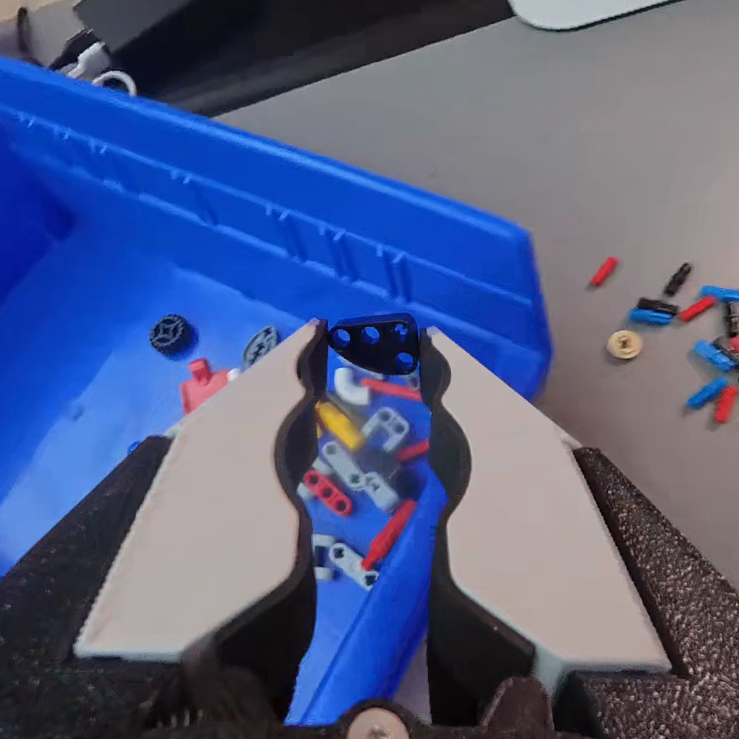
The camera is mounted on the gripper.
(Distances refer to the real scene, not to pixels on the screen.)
1. Let me check the distance from the spot at column 570, row 671 to the spot at column 232, row 467. A rough figure will do. Spell it out.
six centimetres
2. Let me check the distance from the spot at column 36, row 72 to the spot at column 363, row 189. A rough figure will do. Spell it out.
fifteen centimetres
3. Let me check the distance from the spot at column 449, row 357 to the spot at column 676, row 454. A rough figure will do. Spell it out.
fourteen centimetres
4. Compute the depth of the spot at column 361, row 586 in camera coordinates. A rough figure will do. Spell it out.
twenty centimetres
5. How far back is the spot at column 36, row 72 relative to the spot at column 232, row 467, as seen by the camera? A rough figure will do. Spell it out.
thirteen centimetres
6. Depth to the spot at column 363, row 189, please. A rough figure will do. Spell it out.
sixteen centimetres
7. Which is at a greater distance from the camera, the spot at column 449, row 357 or the spot at column 676, row 454?
the spot at column 676, row 454
8. Tell me the distance from the viewpoint to the spot at column 570, row 671. A rough figure will do. Spell it out.
six centimetres
